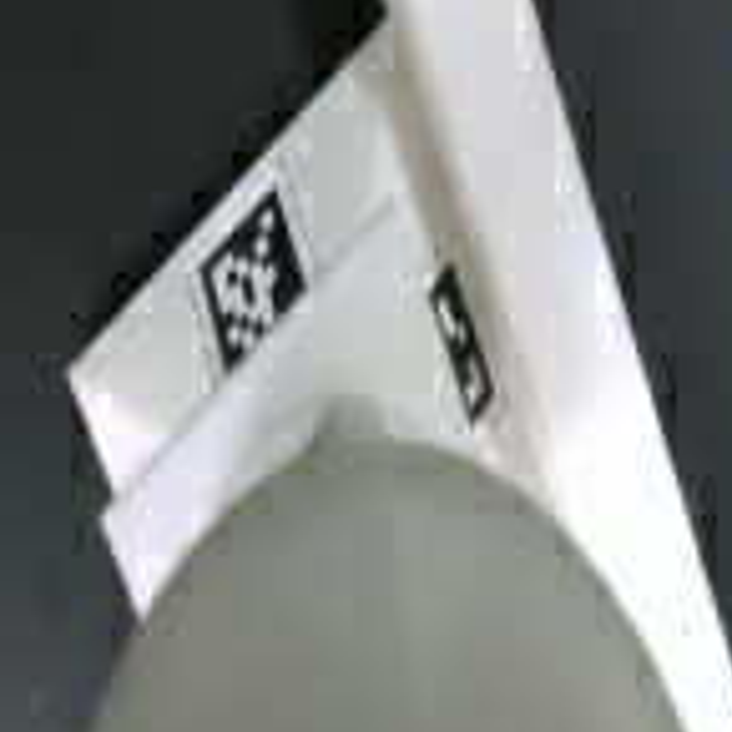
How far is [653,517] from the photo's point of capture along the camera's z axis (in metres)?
0.168

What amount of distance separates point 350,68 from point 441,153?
0.078 feet

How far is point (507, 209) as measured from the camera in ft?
0.524

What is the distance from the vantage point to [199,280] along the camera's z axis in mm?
178

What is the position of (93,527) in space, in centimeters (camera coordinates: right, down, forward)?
(-6.7, 2.2, 19.1)

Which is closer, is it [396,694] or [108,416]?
[396,694]

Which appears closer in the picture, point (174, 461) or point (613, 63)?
point (174, 461)

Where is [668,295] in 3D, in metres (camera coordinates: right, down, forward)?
(0.073, -0.009, 0.197)

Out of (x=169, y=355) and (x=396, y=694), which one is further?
(x=169, y=355)

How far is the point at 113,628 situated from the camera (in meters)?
0.194

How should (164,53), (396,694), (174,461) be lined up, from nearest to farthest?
(396,694) < (174,461) < (164,53)

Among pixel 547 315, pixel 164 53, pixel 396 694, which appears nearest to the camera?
pixel 396 694

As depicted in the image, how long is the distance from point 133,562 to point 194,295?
0.055 meters

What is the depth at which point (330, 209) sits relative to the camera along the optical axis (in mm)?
175

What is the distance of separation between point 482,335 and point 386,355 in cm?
5.7

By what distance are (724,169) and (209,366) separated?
12.4 centimetres

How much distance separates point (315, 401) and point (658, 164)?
0.105 meters

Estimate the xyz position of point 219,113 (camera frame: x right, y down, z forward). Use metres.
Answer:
(-0.034, -0.033, 0.186)

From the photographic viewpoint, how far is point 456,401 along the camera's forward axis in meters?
0.132

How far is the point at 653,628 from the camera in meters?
0.171

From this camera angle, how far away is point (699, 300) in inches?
7.80

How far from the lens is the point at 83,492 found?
0.190 metres

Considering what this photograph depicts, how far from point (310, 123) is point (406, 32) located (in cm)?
2.5
